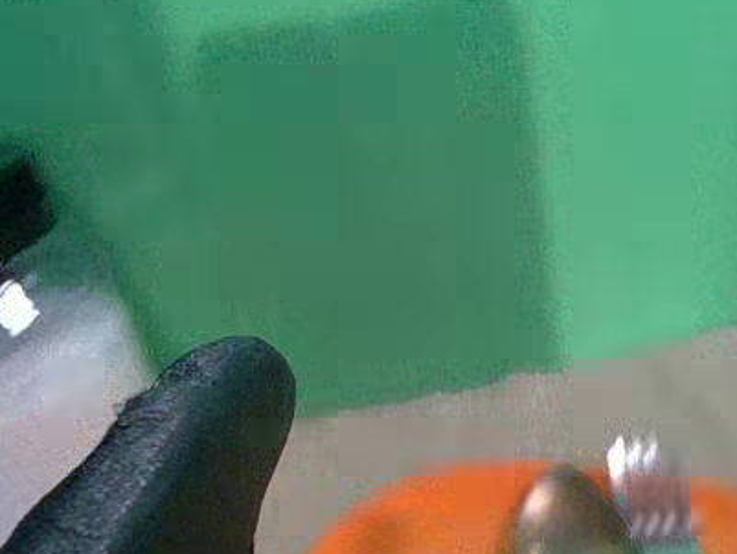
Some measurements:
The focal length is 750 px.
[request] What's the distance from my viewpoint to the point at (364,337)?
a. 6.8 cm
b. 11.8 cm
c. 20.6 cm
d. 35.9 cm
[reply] d
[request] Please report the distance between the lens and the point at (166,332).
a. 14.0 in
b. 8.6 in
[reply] a
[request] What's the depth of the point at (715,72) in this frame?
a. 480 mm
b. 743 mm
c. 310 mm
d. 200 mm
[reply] c
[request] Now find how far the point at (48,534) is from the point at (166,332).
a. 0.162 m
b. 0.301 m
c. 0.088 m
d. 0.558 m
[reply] b
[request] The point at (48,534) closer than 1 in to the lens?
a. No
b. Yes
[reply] a
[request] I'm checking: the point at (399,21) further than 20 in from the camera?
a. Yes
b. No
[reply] b
